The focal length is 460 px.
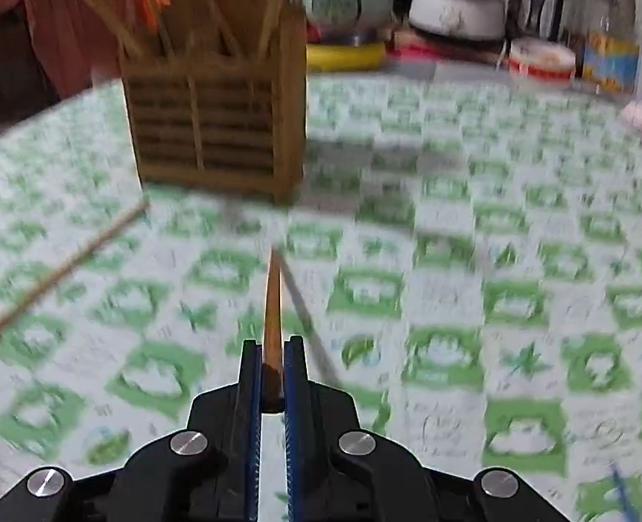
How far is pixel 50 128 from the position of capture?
1.789ft

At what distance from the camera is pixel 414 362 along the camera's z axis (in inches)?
9.26

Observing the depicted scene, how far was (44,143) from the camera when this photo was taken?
1.623 ft

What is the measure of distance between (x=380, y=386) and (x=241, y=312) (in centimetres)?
9.4

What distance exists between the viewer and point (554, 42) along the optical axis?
0.807 meters

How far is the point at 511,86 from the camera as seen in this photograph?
65.2 centimetres

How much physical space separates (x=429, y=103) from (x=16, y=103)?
2.568 metres

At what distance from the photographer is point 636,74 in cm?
60.6

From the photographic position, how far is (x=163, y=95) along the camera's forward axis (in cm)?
34.2

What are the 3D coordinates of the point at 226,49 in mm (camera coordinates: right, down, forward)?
(-78, -178, 352)

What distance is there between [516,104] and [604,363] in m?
0.468

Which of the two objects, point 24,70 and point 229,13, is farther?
point 24,70

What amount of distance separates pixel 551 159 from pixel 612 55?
37.5 cm

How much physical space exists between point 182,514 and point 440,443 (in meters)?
0.158

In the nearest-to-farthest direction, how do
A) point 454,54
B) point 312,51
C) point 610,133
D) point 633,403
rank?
point 633,403, point 610,133, point 312,51, point 454,54

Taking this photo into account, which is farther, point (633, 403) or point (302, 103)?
point (302, 103)

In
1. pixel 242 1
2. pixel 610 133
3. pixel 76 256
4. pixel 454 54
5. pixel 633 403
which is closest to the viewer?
pixel 633 403

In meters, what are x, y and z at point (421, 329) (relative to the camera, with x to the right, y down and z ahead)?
(0.057, 0.039, 0.254)

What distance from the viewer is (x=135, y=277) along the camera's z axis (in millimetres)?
288

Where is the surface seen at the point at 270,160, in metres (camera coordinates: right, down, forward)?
(-0.039, -0.078, 0.352)

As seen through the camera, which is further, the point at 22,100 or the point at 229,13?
the point at 22,100

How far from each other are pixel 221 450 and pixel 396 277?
226 millimetres

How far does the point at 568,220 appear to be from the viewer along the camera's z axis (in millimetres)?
345
